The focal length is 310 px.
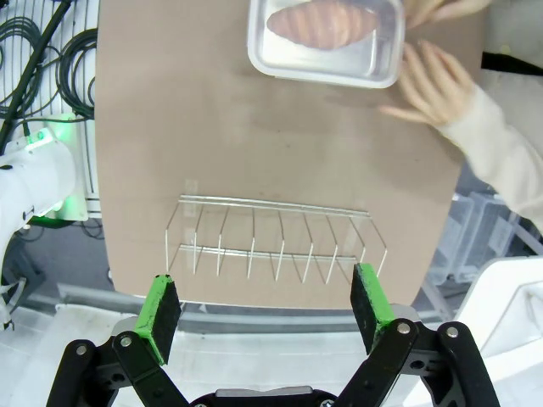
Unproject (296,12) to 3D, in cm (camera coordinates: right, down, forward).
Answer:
(3.0, -24.6, 33.0)

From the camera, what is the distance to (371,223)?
1.630 feet

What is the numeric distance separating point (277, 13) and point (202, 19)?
0.339 ft

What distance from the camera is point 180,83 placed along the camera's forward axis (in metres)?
0.391

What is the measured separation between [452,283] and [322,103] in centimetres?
187.3

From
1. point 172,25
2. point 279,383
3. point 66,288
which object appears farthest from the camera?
point 66,288

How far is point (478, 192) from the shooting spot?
4.800 feet

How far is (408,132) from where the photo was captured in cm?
43.6

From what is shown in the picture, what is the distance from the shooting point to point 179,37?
36.4 centimetres

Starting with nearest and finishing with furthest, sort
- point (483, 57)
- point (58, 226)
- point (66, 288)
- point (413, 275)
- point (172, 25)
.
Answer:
point (172, 25) → point (483, 57) → point (413, 275) → point (58, 226) → point (66, 288)

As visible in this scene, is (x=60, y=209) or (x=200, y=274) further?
(x=60, y=209)

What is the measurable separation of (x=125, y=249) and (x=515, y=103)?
2.288 feet

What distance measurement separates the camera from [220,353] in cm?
159.0

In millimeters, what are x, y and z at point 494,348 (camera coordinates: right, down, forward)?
(697, 436, 717)

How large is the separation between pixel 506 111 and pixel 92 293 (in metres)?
2.047

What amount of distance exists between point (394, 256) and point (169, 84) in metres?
0.470

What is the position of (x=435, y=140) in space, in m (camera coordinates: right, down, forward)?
(0.263, -0.111, 0.441)

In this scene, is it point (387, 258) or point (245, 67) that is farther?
point (387, 258)

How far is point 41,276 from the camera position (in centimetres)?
155.9

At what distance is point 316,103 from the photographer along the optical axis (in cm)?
41.4

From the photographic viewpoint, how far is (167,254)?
490mm

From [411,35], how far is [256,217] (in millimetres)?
371

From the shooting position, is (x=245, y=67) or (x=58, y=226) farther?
(x=58, y=226)
